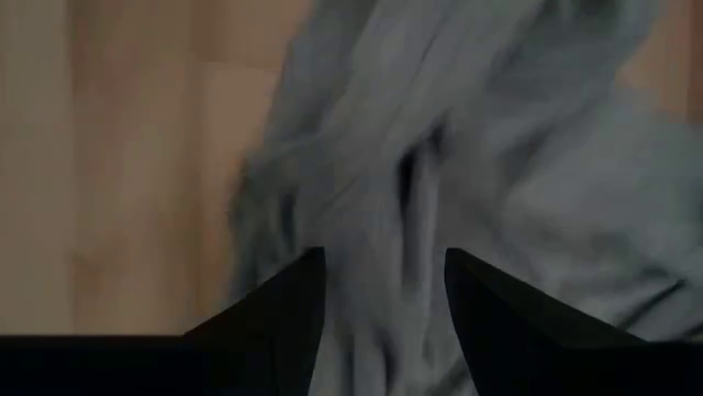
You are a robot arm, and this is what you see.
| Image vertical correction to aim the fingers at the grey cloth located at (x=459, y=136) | up |
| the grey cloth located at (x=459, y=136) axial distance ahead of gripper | 7 cm |
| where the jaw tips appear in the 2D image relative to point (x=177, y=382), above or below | above |
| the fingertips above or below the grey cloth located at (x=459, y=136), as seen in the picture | below |
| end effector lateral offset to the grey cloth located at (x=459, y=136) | right: 4 cm |
